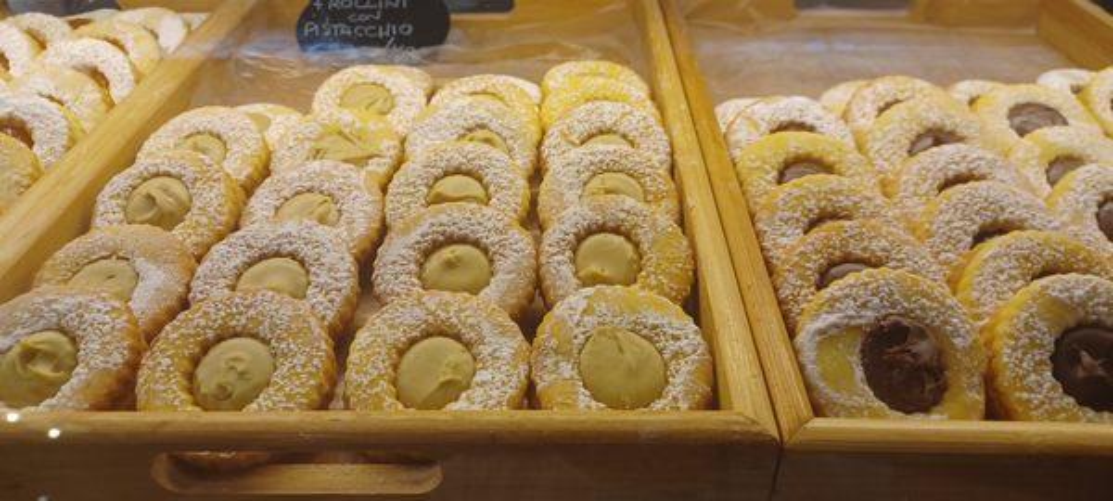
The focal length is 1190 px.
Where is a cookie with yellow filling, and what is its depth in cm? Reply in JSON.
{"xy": [238, 362], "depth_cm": 44.8}
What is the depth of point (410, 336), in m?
0.46
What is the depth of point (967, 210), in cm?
52.3
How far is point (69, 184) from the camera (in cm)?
54.1
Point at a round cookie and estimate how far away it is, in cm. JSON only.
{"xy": [438, 357], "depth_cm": 45.5}
